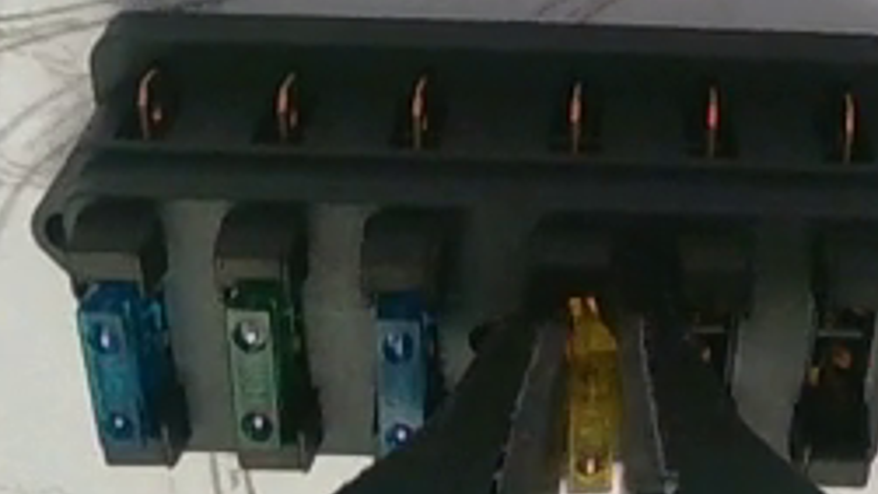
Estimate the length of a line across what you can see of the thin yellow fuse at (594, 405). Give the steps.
Real size ≈ 2.0 cm
Edge pixels: (594, 306), (594, 492)
Size in pixels = 492 − 306 = 186 px
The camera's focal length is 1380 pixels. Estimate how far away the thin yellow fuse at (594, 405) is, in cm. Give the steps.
Distance from the camera = focal length × real size ÷ size in pixels = 1380 × 2.0 ÷ 186 = 14.8 cm
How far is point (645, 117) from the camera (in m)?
0.16
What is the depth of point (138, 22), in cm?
16.0
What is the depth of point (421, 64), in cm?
15.9
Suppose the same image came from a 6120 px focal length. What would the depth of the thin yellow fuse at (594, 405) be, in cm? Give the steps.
Distance from the camera = focal length × real size ÷ size in pixels = 6120 × 2.0 ÷ 186 = 65.8 cm
